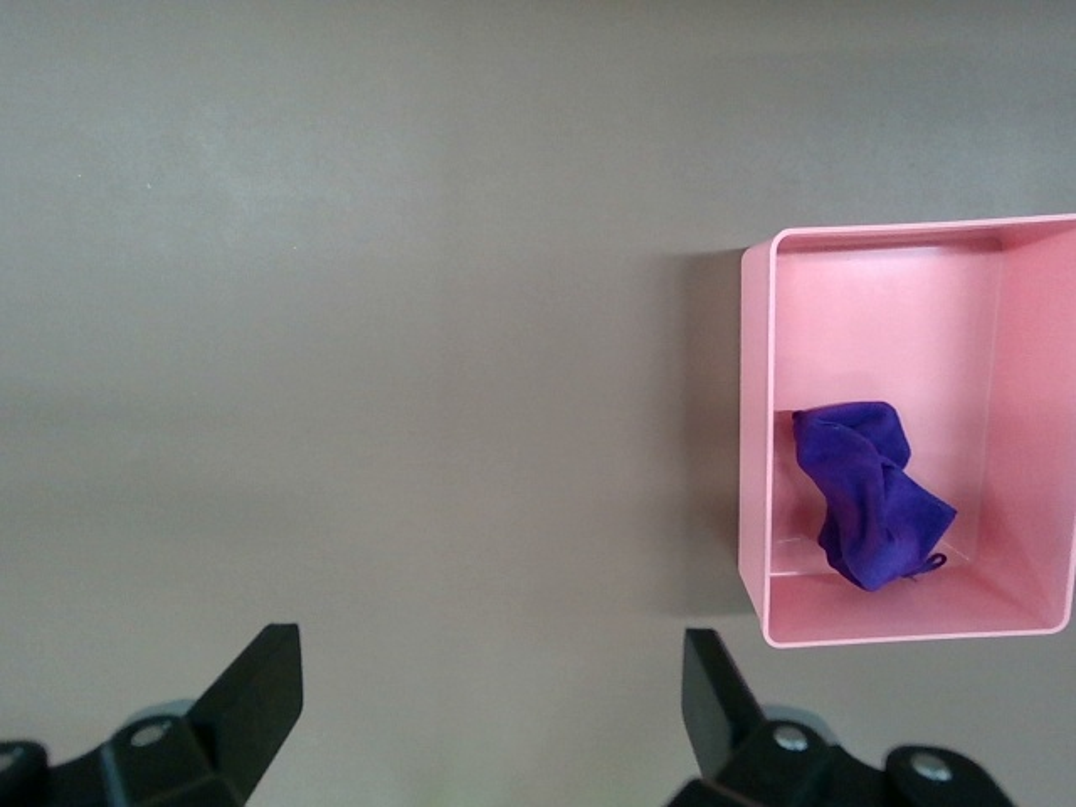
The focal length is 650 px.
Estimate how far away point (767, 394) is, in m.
0.48
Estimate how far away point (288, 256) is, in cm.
54.5
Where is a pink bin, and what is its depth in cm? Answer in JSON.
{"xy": [938, 320], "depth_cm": 55.8}
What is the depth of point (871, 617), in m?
0.53
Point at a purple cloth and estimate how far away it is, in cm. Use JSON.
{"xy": [883, 525], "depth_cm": 53.1}
